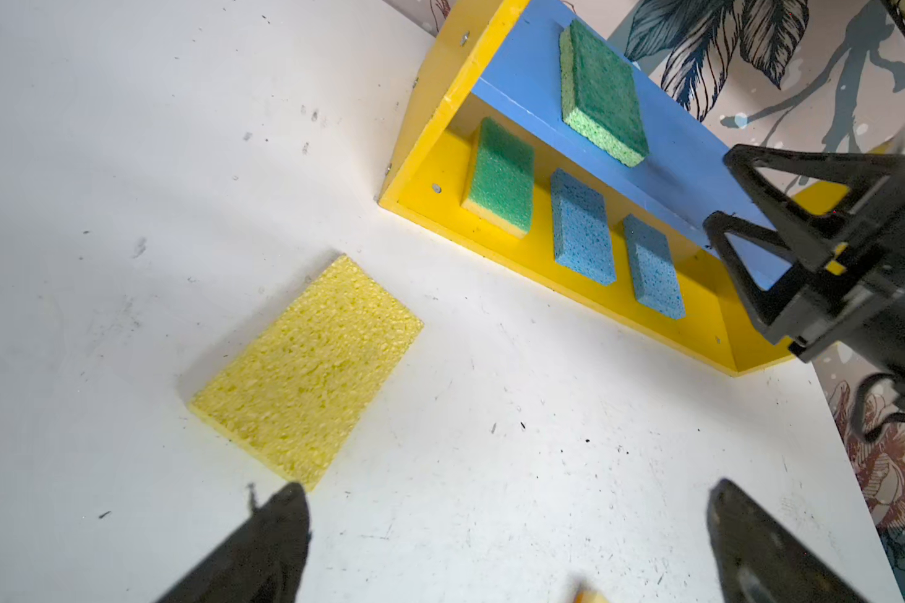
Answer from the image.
If I push the yellow sponge seen at <288, 399> from its right side, will it move toward the centre or away from the centre of the photo?
=> away from the centre
In this frame rotated by 180 degrees, is the yellow sponge seen at <288, 399> to the right or left of the green sponge seen at <602, 111>?
=> right
Would packing the green sponge seen at <602, 111> away shrink the tally of items left of the gripper in the camera's view?
=> no
If someone viewed this photo upside down, would the green sponge seen at <602, 111> look lower than the yellow sponge seen at <288, 399> to them?
=> yes
